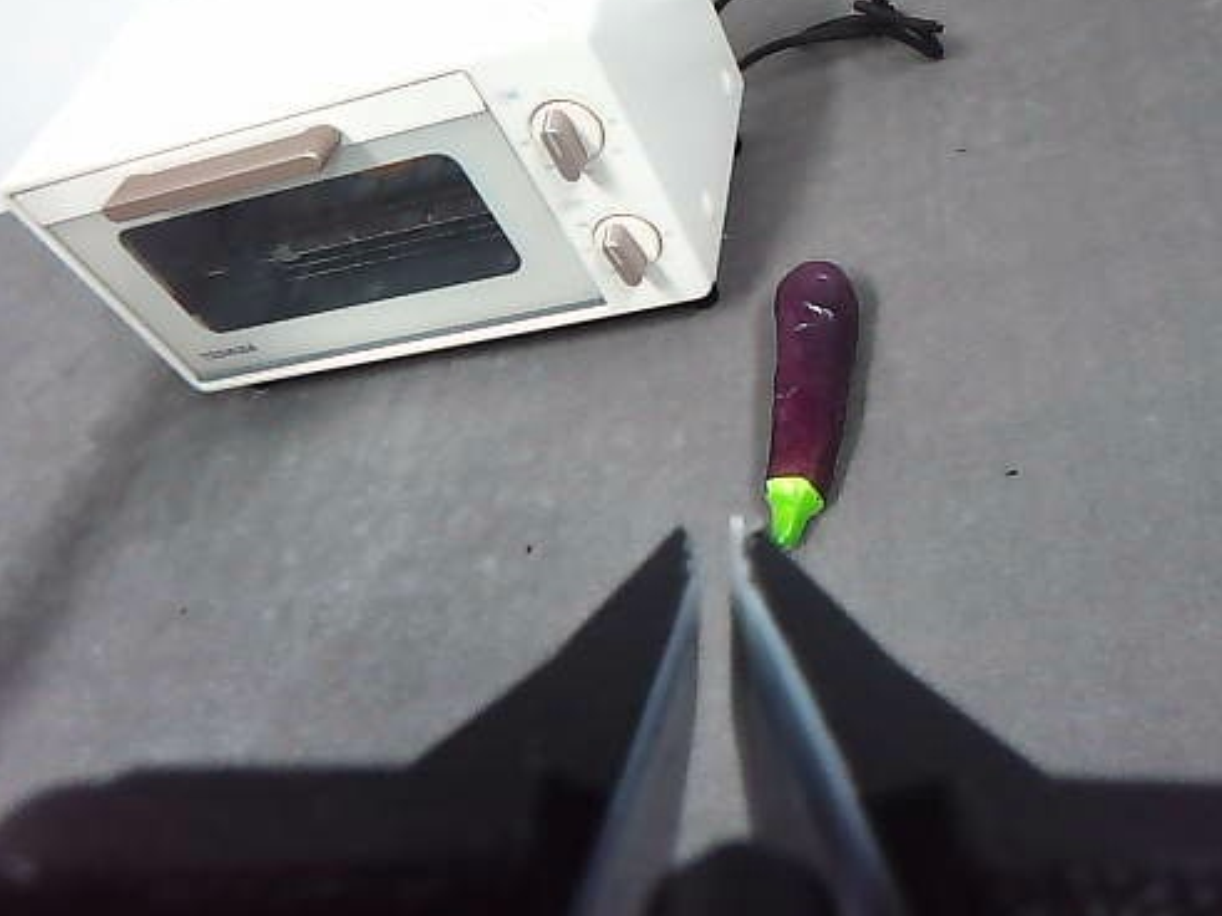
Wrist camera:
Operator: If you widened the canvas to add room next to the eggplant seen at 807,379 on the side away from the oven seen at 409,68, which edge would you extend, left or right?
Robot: right
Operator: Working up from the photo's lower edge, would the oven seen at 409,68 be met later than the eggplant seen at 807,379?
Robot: yes
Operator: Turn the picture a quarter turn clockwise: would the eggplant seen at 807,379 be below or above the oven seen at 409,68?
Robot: below
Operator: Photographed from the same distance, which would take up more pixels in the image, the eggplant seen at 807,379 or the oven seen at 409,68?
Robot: the oven
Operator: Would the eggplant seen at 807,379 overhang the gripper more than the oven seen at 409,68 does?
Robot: no
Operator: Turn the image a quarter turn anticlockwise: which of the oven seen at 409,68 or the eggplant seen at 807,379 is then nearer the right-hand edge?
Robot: the eggplant
